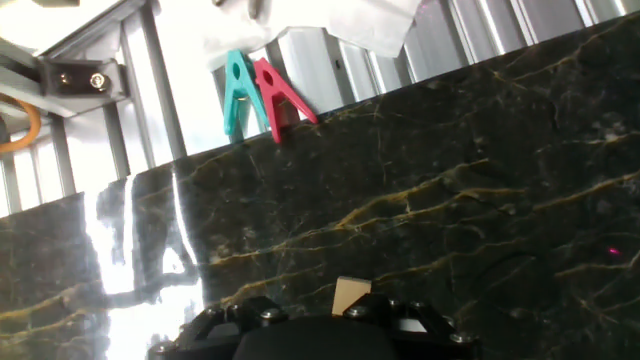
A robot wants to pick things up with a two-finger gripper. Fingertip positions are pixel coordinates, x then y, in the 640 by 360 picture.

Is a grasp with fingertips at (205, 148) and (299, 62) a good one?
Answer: Yes

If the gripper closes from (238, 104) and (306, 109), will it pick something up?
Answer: No

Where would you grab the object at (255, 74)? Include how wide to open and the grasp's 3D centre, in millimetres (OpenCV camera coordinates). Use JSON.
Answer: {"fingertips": [[215, 99], [332, 112]], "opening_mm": 79, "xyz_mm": [-33, -46, 295]}

